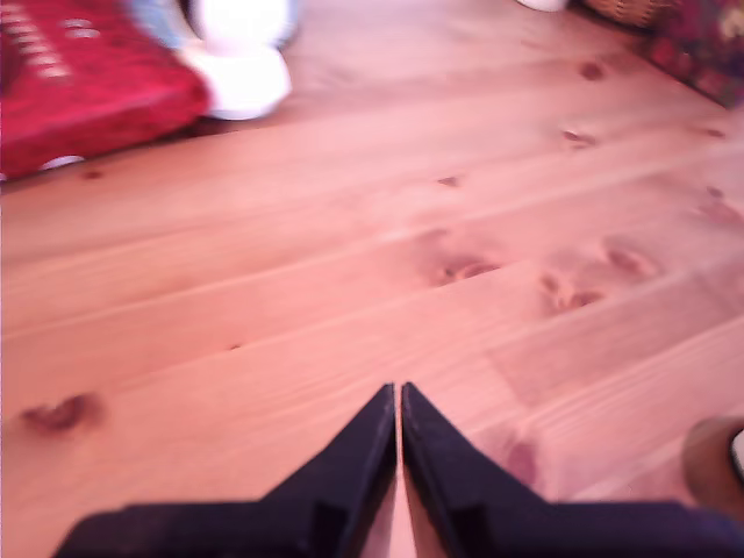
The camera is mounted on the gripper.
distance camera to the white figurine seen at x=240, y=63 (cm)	38
